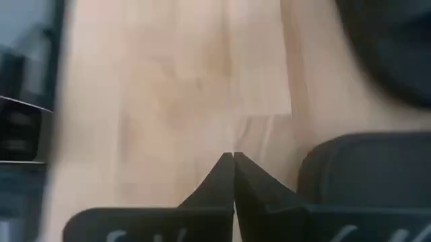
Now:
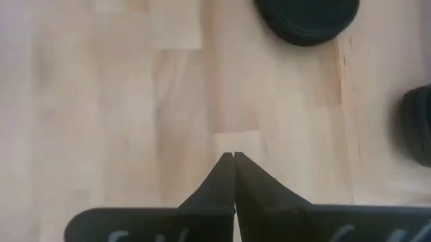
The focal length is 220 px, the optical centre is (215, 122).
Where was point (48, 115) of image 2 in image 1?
[143, 188]
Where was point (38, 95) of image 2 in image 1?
[135, 166]
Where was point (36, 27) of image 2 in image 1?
[138, 99]
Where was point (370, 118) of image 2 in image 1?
out of view
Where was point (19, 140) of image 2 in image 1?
hidden
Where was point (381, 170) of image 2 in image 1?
out of view
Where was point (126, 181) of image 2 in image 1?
out of view
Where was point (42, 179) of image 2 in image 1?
out of view
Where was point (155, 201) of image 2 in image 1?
out of view
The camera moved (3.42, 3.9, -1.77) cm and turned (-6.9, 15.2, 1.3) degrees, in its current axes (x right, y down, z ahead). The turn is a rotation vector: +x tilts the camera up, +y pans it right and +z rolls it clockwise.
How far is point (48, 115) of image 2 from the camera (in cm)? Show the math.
Same point in image 1: (143, 188)
Lens distortion: small
Corrected for the turn = (143, 188) rotated by (6.9, -15.2, -1.3) degrees = (75, 169)
Shift in y = 169 - 115 = 54 px
Pixels from centre = 169 - 122 = 47 px
Depth = (focal length * move down - pixels from centre * move ahead) / shift = (220 * 3.9 - 47 * (-1.77)) / 54 = (858 - (-83.19)) / 54 = 941.19 / 54 = 17.4 cm
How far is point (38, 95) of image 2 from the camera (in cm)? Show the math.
Same point in image 1: (135, 166)
Lens distortion: small
Corrected for the turn = (135, 166) rotated by (6.9, -15.2, -1.3) degrees = (63, 146)
Shift in y = 146 - 95 = 51 px
Pixels from centre = 146 - 122 = 24 px
Depth = (focal length * move down - pixels from centre * move ahead) / shift = (220 * 3.9 - 24 * (-1.77)) / 51 = (858 - (-42.48)) / 51 = 900.48 / 51 = 17.7 cm
